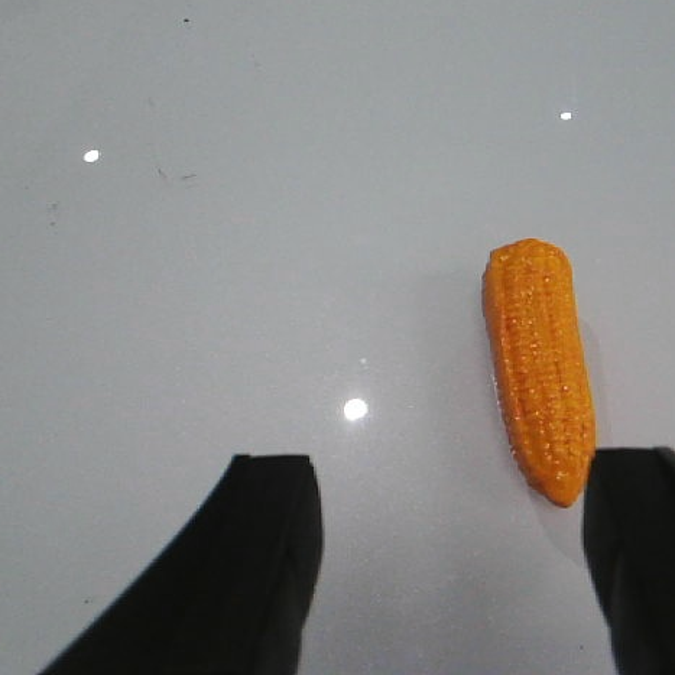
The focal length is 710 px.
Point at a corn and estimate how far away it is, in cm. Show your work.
Pixel: (531, 314)
Opposite edges: (496, 381), (585, 366)
Apparent span = sqrt((585 - 496)**2 + (381 - 366)**2) = 90 px
Physical span ~ 4.0 cm
Distance from the camera = focal length * physical span / apparent span = 710 * 4.0 / 90 = 31.6 cm
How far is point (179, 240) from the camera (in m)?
0.449
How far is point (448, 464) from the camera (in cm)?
33.2
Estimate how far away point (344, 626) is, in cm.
29.2
